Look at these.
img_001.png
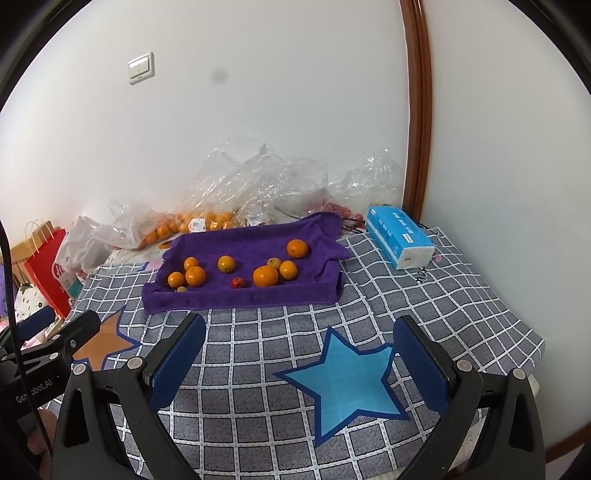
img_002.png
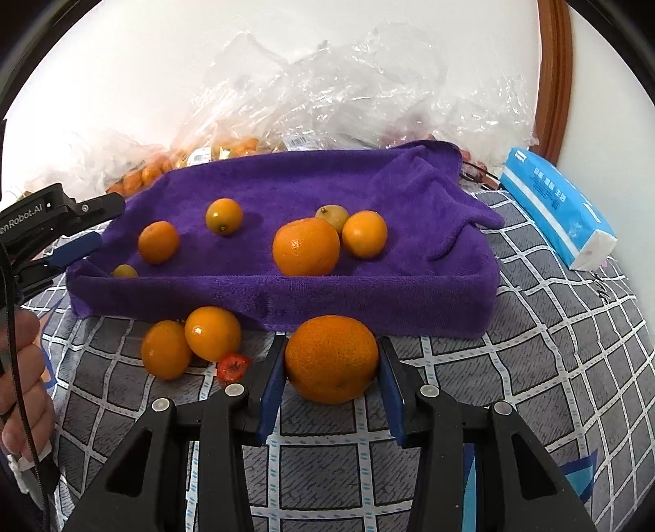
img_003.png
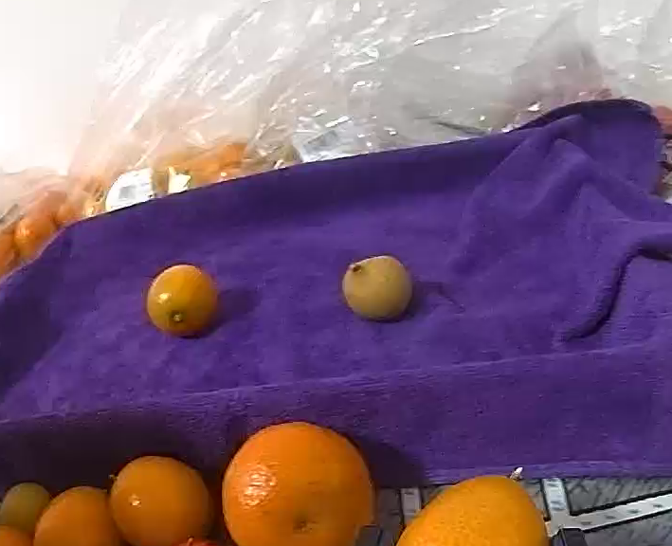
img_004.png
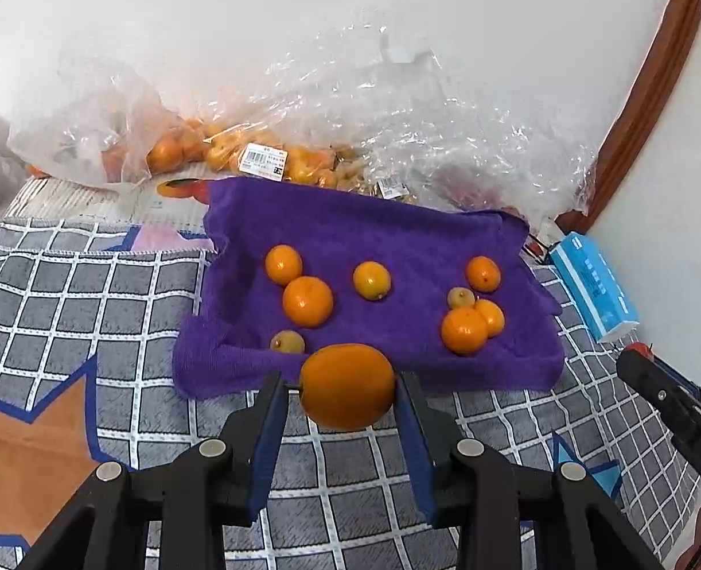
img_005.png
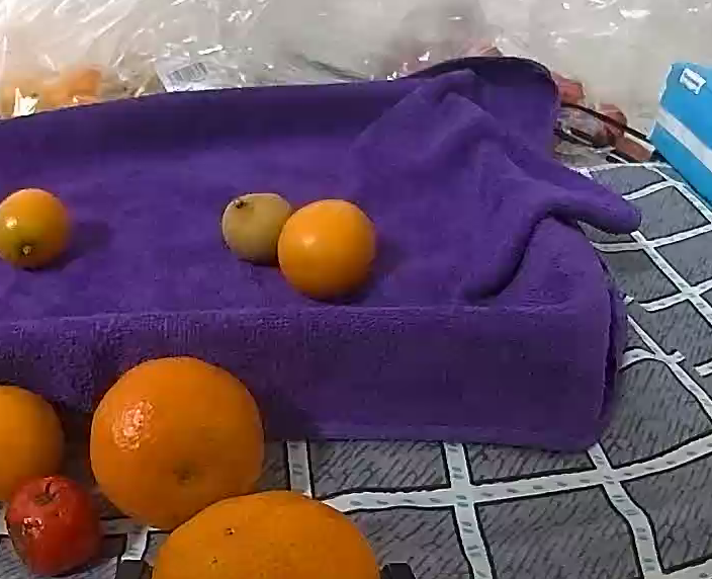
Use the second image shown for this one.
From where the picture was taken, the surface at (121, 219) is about 19.2 centimetres away.
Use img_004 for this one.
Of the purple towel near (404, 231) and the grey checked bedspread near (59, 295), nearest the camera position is the grey checked bedspread.
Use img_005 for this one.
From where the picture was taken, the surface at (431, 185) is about 26.4 centimetres away.
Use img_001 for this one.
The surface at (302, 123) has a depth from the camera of 54.2 centimetres.
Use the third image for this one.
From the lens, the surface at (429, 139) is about 36.8 centimetres away.
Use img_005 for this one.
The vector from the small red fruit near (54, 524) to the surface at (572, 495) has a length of 13.0 centimetres.
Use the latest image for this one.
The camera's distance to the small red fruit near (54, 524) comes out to 12.3 centimetres.
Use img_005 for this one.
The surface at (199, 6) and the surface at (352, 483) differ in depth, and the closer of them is the surface at (352, 483).
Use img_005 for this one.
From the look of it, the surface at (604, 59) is 39.2 centimetres from the camera.
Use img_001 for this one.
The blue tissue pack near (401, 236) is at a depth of 39.9 centimetres.
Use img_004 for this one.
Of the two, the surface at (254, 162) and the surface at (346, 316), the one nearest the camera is the surface at (346, 316).
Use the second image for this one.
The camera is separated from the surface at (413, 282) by 12.3 centimetres.
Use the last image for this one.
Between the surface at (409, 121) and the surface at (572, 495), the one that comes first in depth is the surface at (572, 495).
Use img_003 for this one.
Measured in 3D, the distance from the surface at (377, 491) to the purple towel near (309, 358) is 7.3 centimetres.
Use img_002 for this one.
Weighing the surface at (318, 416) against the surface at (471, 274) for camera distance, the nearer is the surface at (318, 416).
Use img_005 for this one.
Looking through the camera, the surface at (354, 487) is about 15.3 centimetres away.
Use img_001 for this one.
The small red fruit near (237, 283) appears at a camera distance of 38.5 centimetres.
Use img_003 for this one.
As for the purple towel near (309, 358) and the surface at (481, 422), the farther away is the purple towel near (309, 358).
